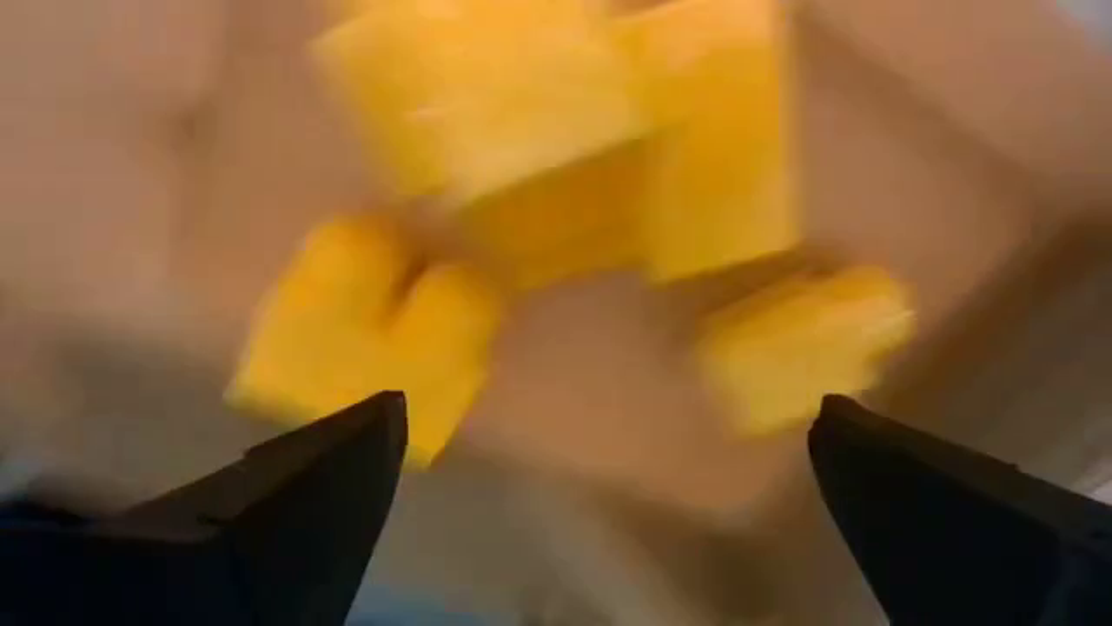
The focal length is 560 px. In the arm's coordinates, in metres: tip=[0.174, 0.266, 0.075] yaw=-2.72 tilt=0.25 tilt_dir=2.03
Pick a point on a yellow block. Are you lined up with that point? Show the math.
Yellow block: at (793, 346)
Going straight down, the gripper lands at: (592, 251)
Gap right in the image ~ 0.070 m
Gap up in the image ~ -0.041 m
Image right, in the arm's axes = (cos(yaw), sin(yaw)) = (cos(-2.72), sin(-2.72)) = (-0.912, -0.409)
Image up, in the arm's axes = (-sin(yaw), cos(yaw)) = (0.409, -0.912)
Move = gap right * image right + gap up * image up = 0.070 * (-0.912, -0.409) + (-0.041) * (0.409, -0.912) = (-0.081, 0.009) m
New position = tip + move = (0.174, 0.266) + (-0.081, 0.009) = (0.093, 0.275) m
Length of the move = sqrt((-0.081)**2 + 0.009**2) = 0.081 m
Lined up (within 0.02 m)? 0.081 >= 0.02, so no
